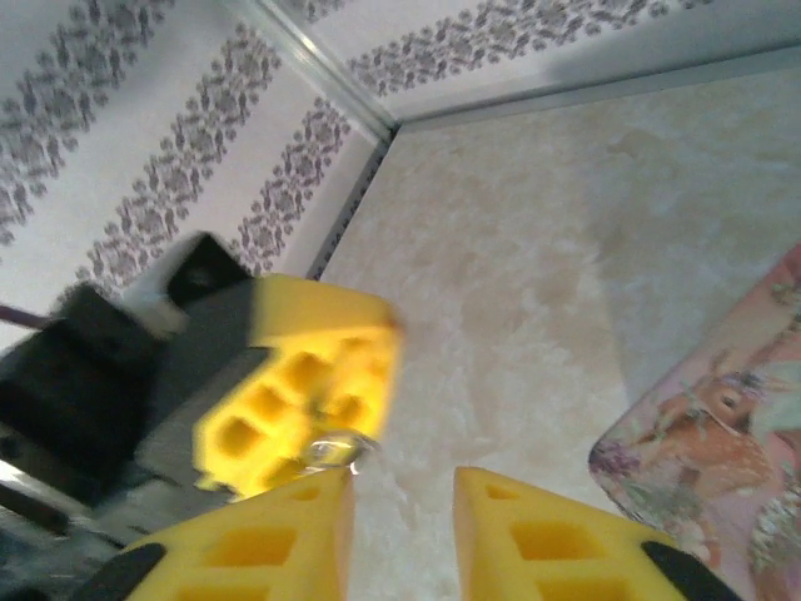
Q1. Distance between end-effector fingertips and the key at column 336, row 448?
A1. Roughly 4.8 centimeters

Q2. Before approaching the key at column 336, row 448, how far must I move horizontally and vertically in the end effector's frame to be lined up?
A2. 1.8 centimeters left, 2.3 centimeters down

